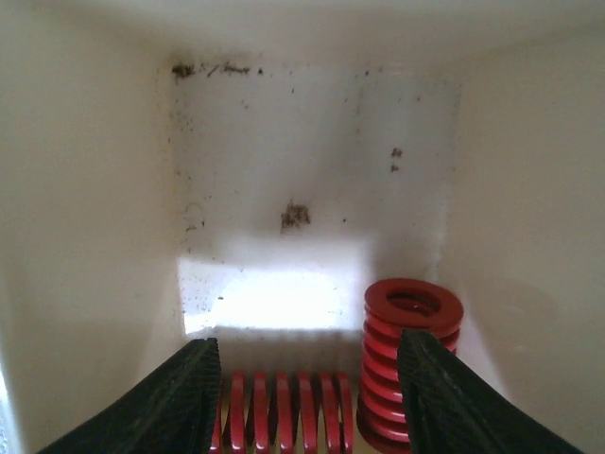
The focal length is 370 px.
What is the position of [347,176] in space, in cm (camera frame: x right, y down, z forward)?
(1.6, -1.6, 12.0)

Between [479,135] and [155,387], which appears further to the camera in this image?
[479,135]

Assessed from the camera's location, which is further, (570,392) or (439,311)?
(439,311)

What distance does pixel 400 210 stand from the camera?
0.408ft

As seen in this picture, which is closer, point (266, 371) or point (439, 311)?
point (439, 311)

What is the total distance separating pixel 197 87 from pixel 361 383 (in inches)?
4.29

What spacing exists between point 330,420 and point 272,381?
27 mm

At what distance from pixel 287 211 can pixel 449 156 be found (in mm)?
56

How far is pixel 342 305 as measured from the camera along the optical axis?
133mm

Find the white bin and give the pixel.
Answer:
(85,236)

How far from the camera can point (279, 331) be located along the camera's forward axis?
5.27 inches

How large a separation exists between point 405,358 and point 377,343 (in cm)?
2.5

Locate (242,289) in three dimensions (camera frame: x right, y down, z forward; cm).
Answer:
(-2.0, 2.2, 12.8)

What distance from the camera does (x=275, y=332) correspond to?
13.4cm

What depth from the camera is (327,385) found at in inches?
5.05

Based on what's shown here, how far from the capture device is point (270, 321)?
133 mm

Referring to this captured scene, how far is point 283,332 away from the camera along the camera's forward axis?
0.134 meters

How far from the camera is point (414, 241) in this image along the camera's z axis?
0.419ft

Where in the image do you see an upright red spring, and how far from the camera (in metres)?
[413, 317], 0.112 metres
